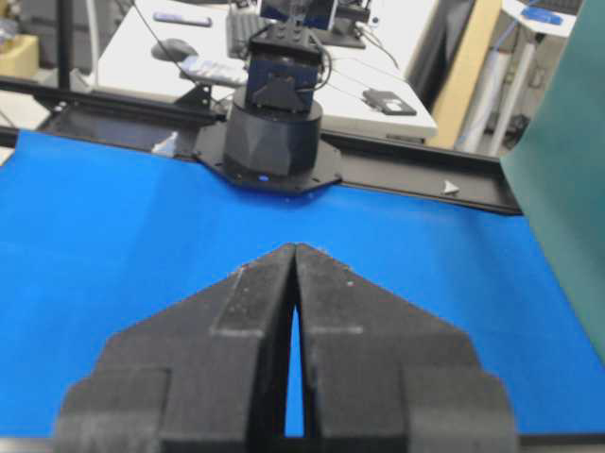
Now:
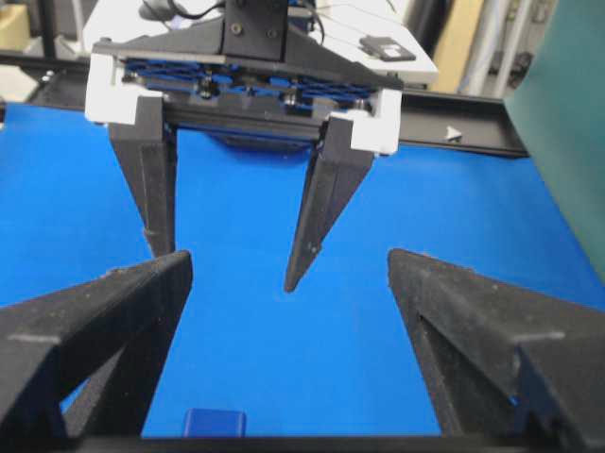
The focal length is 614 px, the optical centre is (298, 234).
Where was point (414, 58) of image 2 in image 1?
[414, 113]
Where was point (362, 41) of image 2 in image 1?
[365, 93]
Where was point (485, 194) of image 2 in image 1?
[478, 249]
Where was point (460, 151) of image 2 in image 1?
[456, 205]
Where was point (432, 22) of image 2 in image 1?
[432, 80]
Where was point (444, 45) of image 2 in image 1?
[443, 102]
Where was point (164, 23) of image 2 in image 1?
[175, 63]
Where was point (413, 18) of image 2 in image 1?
[414, 75]
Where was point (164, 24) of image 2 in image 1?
[176, 64]
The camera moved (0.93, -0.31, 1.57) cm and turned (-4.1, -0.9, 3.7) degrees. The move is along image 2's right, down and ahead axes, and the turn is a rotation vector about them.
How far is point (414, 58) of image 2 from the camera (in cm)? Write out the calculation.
Same point in image 1: (414, 113)
Lens distortion: small
Without the rotation = (414, 113) rotated by (4.1, 0.9, -3.7) degrees = (416, 58)
Parallax in x = 416 - 414 = 2 px, too small to triangulate
Estimated depth ≈ 117.7 cm
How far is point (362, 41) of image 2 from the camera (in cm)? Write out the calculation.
Same point in image 1: (365, 93)
Lens distortion: small
Without the rotation = (365, 93) rotated by (4.1, 0.9, -3.7) degrees = (365, 41)
Parallax in x = 365 - 362 = 3 px, too small to triangulate
Estimated depth ≈ 121.6 cm
